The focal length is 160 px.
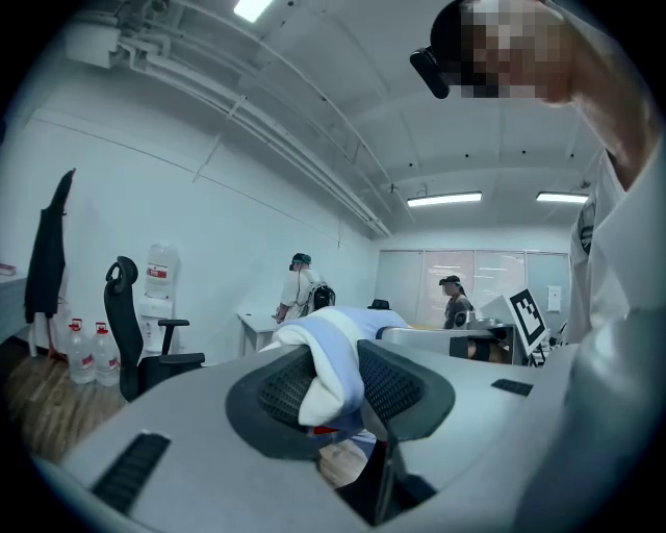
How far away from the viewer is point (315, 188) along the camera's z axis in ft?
7.75

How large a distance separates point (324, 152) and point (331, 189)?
745 mm

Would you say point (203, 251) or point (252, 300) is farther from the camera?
point (252, 300)

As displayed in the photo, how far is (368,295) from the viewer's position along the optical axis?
3.72m

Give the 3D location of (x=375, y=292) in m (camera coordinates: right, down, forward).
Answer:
(0.944, 0.617, 3.439)

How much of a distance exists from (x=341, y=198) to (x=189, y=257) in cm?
208.3

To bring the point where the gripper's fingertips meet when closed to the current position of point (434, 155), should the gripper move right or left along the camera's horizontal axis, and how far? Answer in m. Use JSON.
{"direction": "right", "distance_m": 1.643}

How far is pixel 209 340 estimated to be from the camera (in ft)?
4.20

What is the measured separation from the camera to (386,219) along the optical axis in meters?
3.60

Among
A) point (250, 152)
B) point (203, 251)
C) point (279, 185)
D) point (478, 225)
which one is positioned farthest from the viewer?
point (478, 225)

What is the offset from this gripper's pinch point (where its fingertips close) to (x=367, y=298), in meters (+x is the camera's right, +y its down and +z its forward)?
(0.829, 0.759, 3.583)

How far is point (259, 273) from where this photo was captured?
1737 mm

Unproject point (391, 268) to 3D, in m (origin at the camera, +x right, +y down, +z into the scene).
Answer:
(1.280, 0.075, 3.310)

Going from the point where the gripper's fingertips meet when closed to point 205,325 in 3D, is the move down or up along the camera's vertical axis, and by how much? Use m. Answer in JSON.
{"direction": "down", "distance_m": 0.554}

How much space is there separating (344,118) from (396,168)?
1.72m

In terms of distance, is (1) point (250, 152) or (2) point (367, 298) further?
(2) point (367, 298)

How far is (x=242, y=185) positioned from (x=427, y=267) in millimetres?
3315

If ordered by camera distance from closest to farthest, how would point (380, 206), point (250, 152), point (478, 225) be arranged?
point (250, 152)
point (478, 225)
point (380, 206)

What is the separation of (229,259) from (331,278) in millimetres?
1654

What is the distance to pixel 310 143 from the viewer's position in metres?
2.02

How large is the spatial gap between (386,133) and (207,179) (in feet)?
7.92

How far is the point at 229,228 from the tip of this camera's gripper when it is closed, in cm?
177.0

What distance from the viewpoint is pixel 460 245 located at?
8.324 ft

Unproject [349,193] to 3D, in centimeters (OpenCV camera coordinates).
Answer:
(23.1, -103.6, 215.3)

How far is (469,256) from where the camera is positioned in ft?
7.86

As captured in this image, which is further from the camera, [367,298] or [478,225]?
[367,298]

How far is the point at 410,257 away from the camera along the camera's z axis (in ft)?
10.20
